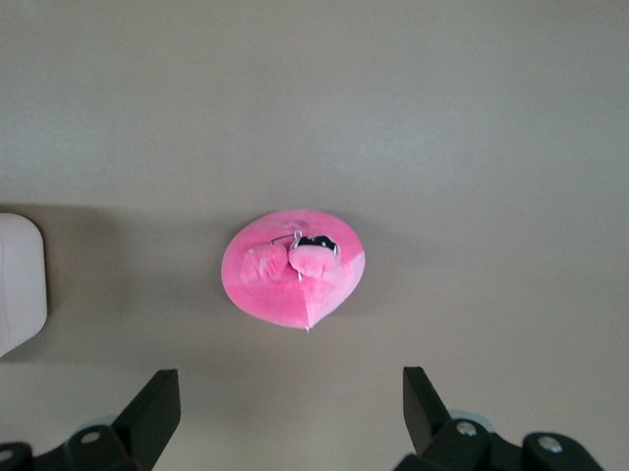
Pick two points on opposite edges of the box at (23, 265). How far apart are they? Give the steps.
True span ~ 18.2 cm
Edges: (23, 217), (23, 342)
Span in pixels = 342 - 217 = 125 px
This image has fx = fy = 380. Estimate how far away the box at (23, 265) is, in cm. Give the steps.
Depth = focal length * true span / span in pixels = 380 * 18.2 / 125 = 55.3 cm
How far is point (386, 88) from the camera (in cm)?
53.7
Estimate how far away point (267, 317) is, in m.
0.483
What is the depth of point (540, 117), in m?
0.538
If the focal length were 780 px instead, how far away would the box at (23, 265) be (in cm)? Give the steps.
Depth = focal length * true span / span in pixels = 780 * 18.2 / 125 = 113.6 cm
